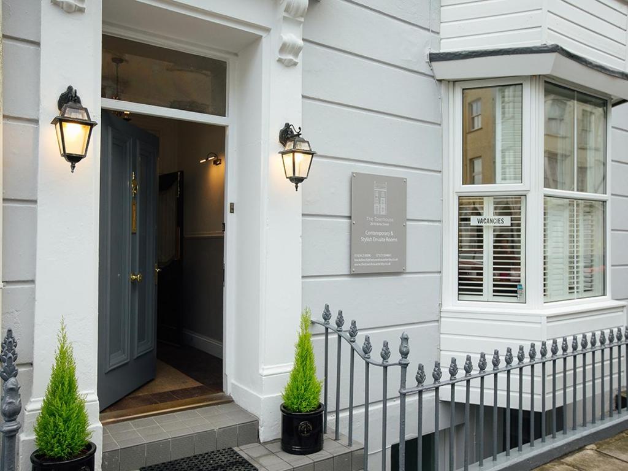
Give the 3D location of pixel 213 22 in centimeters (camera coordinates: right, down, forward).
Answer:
(-71, -151, 370)

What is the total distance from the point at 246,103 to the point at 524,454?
346cm

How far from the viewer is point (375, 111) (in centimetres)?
458

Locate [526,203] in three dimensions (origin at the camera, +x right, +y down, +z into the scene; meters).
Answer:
(1.95, -0.29, 4.81)

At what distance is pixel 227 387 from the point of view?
13.9ft

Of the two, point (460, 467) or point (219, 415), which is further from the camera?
point (460, 467)

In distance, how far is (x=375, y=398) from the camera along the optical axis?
178 inches

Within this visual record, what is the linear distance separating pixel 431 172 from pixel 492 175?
0.58 meters

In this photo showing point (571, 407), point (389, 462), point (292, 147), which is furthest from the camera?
point (571, 407)

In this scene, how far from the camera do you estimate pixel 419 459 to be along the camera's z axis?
3.43 meters

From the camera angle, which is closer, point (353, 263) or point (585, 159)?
point (353, 263)

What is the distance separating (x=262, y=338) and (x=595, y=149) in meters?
4.05

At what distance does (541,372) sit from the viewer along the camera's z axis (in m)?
4.72

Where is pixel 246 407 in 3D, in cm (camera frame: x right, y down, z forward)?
(-51, 130, 397)

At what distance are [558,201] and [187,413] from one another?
3901 mm

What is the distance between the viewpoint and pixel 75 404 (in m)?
2.83

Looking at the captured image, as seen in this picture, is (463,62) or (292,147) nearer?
(292,147)

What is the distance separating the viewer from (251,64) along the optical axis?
4074mm

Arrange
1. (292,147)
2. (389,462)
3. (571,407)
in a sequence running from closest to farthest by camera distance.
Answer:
(292,147)
(389,462)
(571,407)

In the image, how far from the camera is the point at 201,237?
6.45m

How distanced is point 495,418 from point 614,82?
3655mm

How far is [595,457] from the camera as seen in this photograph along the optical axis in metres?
4.25

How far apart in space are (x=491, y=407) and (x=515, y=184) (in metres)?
2.14
